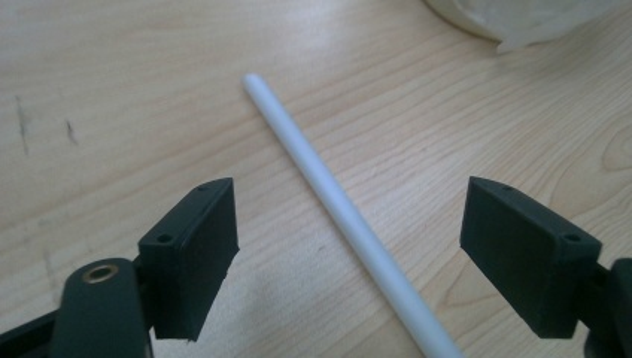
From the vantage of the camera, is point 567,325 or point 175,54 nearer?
point 567,325

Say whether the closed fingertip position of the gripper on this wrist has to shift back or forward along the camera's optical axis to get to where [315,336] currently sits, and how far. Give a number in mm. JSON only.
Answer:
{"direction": "forward", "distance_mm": 18}

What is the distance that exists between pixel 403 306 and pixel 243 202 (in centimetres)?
8.6

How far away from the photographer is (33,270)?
137 millimetres

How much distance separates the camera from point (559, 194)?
0.17 metres

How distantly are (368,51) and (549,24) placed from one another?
0.11 meters

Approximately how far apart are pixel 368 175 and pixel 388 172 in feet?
0.04

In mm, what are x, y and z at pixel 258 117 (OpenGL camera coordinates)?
(-33, 35, -184)

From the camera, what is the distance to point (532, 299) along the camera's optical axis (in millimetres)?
73

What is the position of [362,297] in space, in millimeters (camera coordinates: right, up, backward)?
(20, -51, -140)

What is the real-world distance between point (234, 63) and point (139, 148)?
7.8 centimetres

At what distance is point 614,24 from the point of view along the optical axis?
0.25 metres

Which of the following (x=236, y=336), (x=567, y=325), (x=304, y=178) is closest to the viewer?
(x=567, y=325)

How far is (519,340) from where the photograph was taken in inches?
5.35

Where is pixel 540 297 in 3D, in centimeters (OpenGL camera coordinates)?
(4.9, -2.6, -7.1)

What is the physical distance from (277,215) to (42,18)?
21.2 centimetres

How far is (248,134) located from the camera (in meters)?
0.18

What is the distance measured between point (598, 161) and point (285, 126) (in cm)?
18.0

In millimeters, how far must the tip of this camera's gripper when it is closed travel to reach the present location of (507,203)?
50

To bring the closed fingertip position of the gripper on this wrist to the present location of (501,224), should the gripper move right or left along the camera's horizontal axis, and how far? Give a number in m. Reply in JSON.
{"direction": "right", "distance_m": 0.038}

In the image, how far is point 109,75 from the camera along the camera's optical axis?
19.3 centimetres

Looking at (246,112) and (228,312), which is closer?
(228,312)

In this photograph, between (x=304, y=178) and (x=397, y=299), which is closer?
(x=397, y=299)

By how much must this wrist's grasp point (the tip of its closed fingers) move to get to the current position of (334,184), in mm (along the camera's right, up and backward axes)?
(-1, 5, -46)

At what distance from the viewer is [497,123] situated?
19.3 centimetres

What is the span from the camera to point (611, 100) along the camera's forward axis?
208 mm

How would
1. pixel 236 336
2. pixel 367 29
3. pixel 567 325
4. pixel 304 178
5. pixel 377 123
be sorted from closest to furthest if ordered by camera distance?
pixel 567 325, pixel 236 336, pixel 304 178, pixel 377 123, pixel 367 29
